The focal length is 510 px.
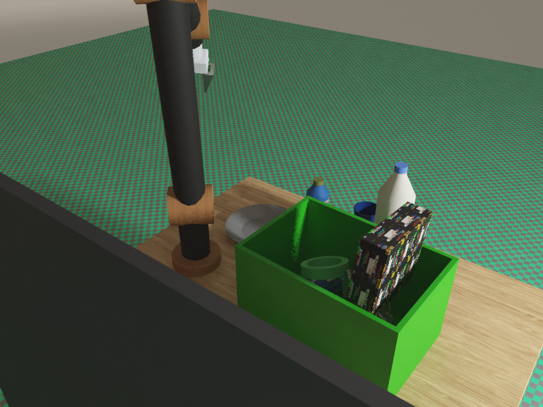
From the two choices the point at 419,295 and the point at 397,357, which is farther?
the point at 419,295

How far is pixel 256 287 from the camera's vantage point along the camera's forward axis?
107.9 centimetres

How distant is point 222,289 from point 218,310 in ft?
2.704

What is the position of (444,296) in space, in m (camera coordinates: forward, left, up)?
(1.051, -0.358, -0.193)

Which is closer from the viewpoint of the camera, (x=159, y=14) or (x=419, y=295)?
(x=159, y=14)

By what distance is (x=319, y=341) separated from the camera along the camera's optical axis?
1.017 metres

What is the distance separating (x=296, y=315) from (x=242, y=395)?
1.783 feet

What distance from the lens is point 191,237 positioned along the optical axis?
127.7 cm

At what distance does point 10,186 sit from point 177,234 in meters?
0.834

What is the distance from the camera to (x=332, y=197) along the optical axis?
2876mm

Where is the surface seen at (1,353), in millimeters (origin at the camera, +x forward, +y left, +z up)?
(1054, 559, -310)

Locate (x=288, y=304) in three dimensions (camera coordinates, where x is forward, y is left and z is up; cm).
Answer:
(103.2, -3.4, -20.6)

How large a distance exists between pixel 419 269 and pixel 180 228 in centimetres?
58.1

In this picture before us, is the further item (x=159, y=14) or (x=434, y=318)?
(x=434, y=318)

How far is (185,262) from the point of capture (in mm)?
1308

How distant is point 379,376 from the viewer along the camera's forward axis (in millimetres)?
943

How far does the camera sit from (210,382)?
52.5cm

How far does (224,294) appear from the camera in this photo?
125.9 centimetres

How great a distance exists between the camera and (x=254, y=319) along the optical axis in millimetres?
454

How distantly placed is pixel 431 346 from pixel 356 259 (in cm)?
35.9

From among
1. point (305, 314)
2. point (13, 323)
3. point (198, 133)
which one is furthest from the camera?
point (198, 133)

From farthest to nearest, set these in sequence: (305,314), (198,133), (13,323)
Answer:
(198,133)
(305,314)
(13,323)

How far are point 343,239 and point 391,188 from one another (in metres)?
0.163
